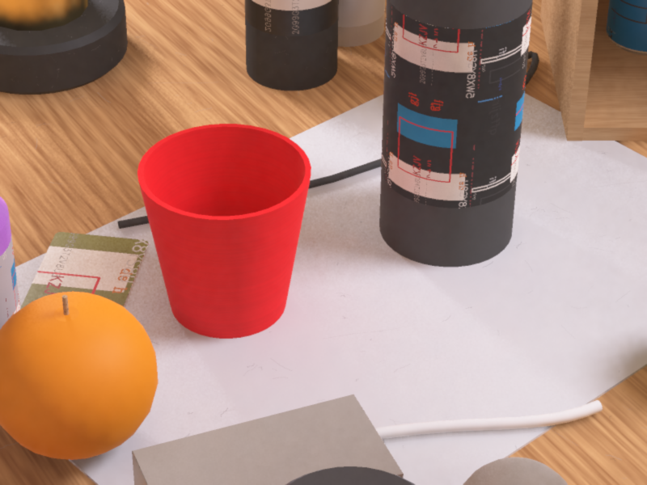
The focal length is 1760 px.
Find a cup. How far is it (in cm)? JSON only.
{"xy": [229, 253], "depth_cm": 87.8}
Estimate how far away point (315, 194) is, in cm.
103.1
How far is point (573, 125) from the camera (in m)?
1.074
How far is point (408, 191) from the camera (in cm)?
95.5
